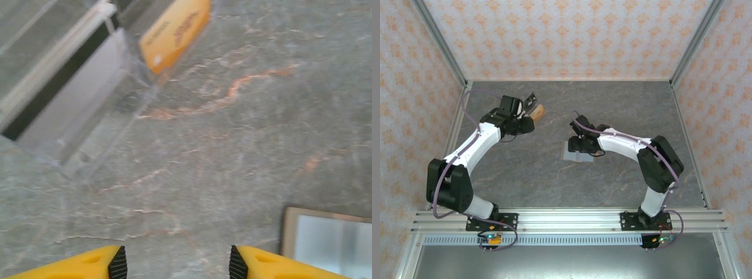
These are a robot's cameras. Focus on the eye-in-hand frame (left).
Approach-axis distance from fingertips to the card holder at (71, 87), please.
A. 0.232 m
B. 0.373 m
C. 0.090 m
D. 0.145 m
C
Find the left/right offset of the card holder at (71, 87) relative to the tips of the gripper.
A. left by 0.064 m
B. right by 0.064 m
A
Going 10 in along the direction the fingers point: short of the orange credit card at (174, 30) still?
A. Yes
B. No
B
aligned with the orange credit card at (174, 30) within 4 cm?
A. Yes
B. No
B
